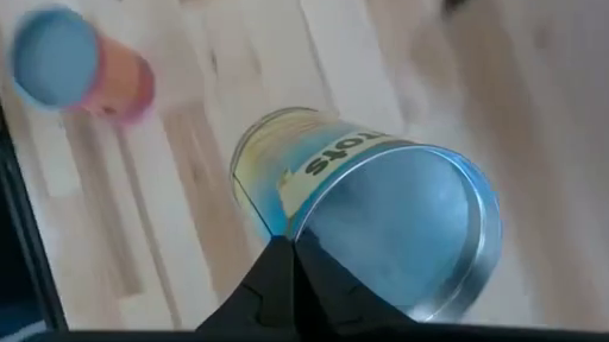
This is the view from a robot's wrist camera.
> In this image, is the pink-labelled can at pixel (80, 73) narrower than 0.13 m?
yes
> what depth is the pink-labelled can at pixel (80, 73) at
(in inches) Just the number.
9.6
